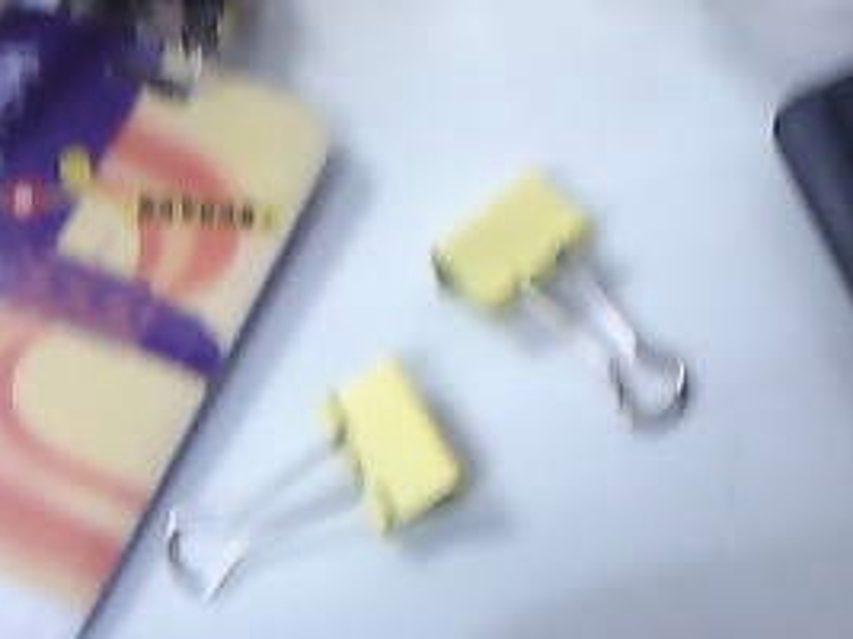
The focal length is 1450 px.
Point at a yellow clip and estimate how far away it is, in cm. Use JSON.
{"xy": [522, 250], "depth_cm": 25.4}
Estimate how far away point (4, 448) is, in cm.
23.7
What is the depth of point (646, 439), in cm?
25.1
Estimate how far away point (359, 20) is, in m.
0.283
